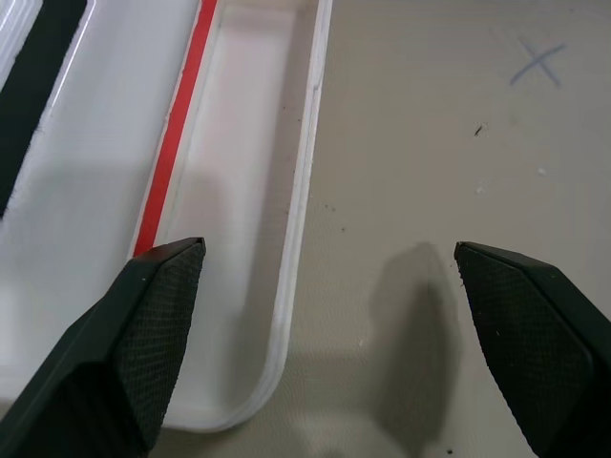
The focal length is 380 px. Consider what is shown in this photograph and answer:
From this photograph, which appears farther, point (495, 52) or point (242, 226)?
point (495, 52)

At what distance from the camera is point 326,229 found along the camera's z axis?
11.3 centimetres

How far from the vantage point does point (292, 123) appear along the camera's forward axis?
0.124m

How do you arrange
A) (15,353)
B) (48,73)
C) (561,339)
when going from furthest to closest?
(48,73) > (15,353) > (561,339)

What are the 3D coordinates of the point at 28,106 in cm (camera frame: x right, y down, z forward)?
(-8.7, -3.9, 11.7)

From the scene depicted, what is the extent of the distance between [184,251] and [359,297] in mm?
50

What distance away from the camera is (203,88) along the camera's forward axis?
5.03 inches

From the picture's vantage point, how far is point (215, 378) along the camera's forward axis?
0.095 metres

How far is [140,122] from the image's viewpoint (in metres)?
0.121

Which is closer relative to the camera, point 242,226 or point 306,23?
point 242,226

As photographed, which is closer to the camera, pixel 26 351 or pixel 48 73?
pixel 26 351

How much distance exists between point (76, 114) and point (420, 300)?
121mm

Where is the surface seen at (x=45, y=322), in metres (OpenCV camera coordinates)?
(-0.068, 0.024, 0.098)

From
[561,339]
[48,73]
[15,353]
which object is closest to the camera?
[561,339]

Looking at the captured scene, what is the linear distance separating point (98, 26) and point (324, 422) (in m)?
0.148

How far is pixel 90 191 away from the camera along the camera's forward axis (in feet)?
0.366

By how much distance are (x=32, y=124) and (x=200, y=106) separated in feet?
0.168

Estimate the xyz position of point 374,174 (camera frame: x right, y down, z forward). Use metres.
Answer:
(0.023, -0.018, 0.120)

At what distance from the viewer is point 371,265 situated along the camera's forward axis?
0.111 metres

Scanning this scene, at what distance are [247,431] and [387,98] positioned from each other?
0.366ft

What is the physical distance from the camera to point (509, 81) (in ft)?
0.461

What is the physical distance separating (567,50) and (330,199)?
0.117 m

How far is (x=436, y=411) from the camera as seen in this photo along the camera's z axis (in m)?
0.097
